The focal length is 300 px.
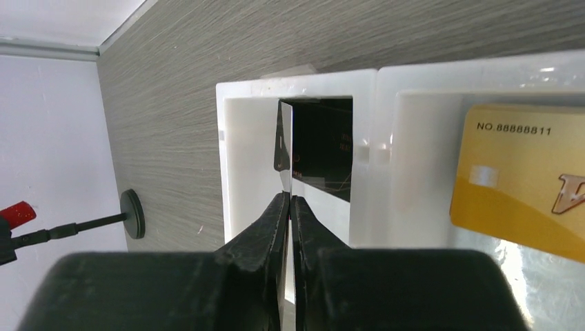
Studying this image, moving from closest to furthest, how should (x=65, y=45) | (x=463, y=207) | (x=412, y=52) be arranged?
(x=463, y=207) → (x=412, y=52) → (x=65, y=45)

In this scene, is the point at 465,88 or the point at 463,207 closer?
the point at 465,88

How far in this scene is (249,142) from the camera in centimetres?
21.1

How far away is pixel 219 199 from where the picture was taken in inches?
14.85

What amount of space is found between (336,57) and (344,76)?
4.07 inches

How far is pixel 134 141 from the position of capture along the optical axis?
0.577m

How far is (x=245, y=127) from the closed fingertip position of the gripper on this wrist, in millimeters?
78

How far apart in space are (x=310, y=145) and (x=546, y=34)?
0.429 ft

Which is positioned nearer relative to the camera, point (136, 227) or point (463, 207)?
point (463, 207)

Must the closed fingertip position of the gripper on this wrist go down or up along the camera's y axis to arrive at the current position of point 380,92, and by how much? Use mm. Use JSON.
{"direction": "up", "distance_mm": 46}

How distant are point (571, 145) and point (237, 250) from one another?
0.396 feet

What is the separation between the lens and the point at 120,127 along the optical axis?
24.76 inches

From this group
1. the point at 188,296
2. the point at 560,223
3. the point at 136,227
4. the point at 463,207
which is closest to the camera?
the point at 188,296

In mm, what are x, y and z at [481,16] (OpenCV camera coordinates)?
(98, -79, 154)

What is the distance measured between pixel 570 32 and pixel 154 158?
532mm

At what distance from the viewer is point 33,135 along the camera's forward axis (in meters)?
0.658

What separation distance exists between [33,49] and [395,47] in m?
0.781

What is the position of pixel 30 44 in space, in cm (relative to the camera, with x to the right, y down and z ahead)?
(-55.7, -25.8, 62.5)

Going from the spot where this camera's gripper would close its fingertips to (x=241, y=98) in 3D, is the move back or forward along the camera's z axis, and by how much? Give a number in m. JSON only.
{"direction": "forward", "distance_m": 0.035}

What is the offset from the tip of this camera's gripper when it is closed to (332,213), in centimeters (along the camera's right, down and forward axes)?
(3.4, 2.1, 9.5)

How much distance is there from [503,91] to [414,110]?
0.030 meters

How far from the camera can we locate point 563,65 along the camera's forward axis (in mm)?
80

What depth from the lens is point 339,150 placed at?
0.179m

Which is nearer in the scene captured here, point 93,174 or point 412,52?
point 412,52

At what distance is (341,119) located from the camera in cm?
17.5

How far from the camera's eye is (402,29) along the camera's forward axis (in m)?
0.184

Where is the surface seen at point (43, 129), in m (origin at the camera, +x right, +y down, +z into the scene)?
(-0.569, -0.084, 0.669)
